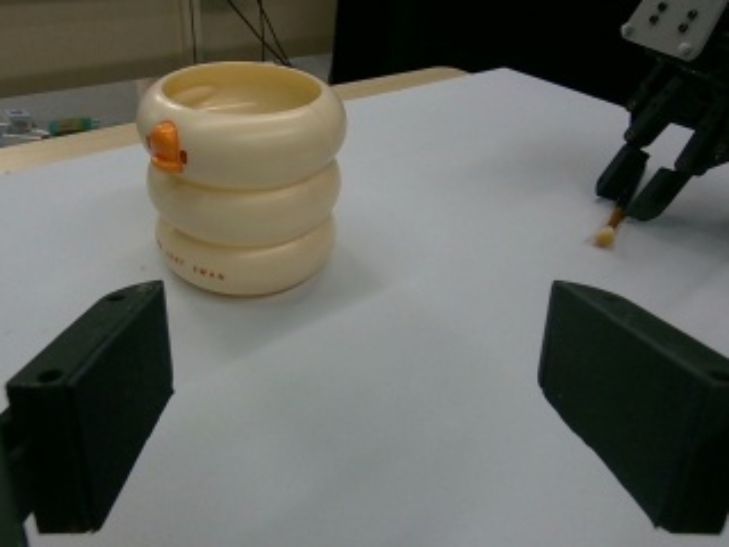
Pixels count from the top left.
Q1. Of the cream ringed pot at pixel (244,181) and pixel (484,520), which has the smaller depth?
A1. pixel (484,520)

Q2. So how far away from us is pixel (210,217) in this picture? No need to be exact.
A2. 0.23 m

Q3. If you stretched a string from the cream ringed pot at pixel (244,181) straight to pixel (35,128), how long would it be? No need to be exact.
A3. 2.20 m

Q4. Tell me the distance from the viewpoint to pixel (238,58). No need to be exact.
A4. 1.69 m

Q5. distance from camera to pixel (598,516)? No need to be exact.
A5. 0.20 m

